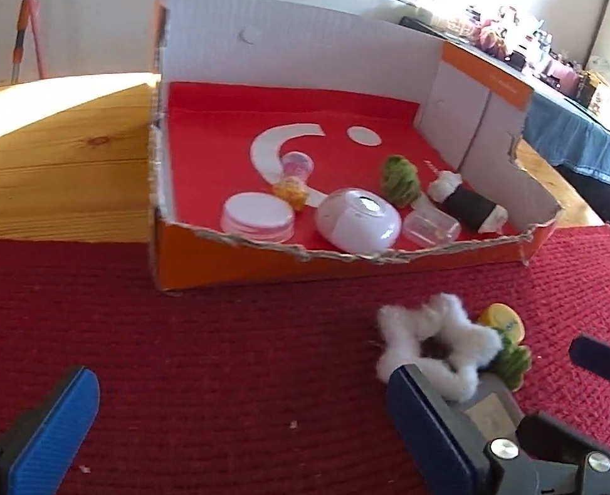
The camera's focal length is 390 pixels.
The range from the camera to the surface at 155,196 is 15.1 cm.
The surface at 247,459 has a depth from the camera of 13.2 cm.
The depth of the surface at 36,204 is 20.4 cm.
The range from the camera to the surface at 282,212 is 21.4 cm.
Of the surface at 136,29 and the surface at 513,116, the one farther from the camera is the surface at 136,29.
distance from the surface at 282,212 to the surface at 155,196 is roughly 8.1 cm
